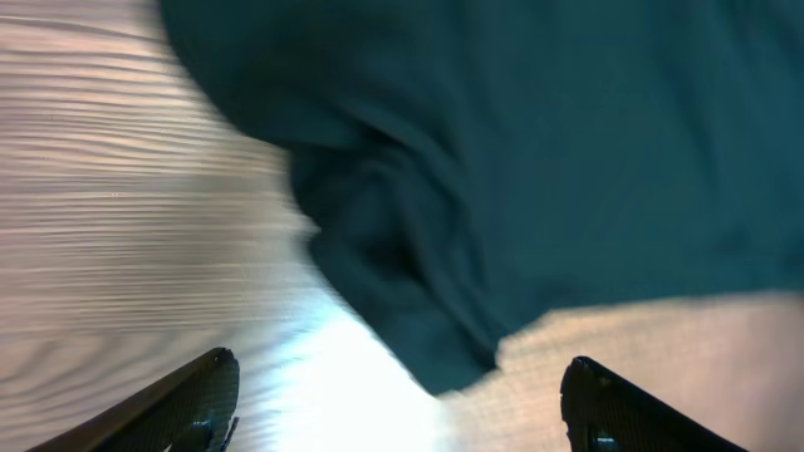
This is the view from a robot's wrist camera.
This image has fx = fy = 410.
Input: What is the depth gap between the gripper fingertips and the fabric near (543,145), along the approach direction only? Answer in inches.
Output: 6.9 inches
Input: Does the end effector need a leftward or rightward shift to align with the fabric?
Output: right
